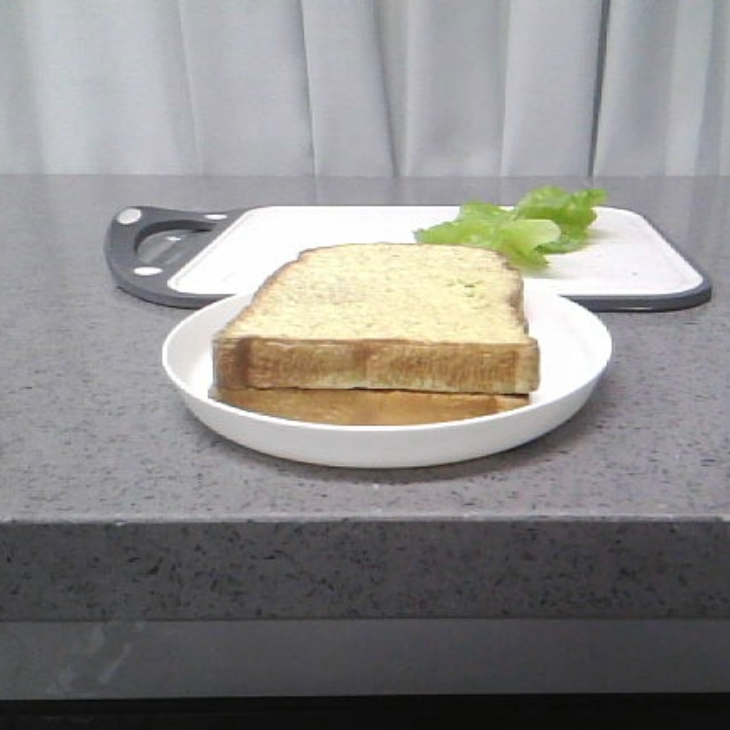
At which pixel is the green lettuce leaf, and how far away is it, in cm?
(558, 218), 53.7 cm
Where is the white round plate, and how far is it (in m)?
(573, 348), 0.372 m
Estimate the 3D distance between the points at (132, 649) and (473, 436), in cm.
14.9
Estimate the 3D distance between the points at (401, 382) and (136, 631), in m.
0.131
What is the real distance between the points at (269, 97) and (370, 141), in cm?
10.7
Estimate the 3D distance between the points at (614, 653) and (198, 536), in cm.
15.6
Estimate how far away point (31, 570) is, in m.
0.266
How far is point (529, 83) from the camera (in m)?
0.811
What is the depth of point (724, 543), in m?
0.263
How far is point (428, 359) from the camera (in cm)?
28.7
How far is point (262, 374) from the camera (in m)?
0.293
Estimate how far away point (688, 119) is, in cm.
84.4
